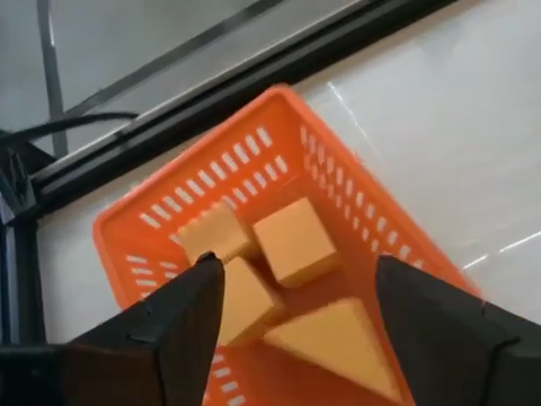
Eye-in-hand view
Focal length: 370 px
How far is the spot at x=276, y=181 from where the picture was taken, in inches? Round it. The camera is 8 inches from the spot at x=276, y=181.
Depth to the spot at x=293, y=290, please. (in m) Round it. I'd estimate 0.19 metres.
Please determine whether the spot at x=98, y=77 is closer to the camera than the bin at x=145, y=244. No
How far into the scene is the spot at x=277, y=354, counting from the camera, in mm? The camera is 180 millimetres from the spot at x=277, y=354.
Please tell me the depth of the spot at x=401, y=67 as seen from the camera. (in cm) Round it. Looks like 22 centimetres.
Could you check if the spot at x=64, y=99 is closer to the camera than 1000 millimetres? No
